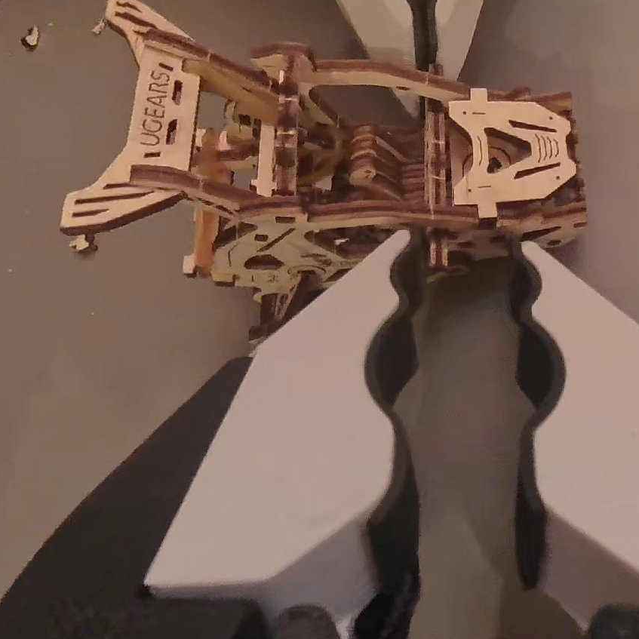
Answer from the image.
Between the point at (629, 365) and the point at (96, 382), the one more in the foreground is the point at (629, 365).
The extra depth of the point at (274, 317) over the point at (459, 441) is 2.7cm.
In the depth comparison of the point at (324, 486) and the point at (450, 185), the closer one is the point at (324, 486).
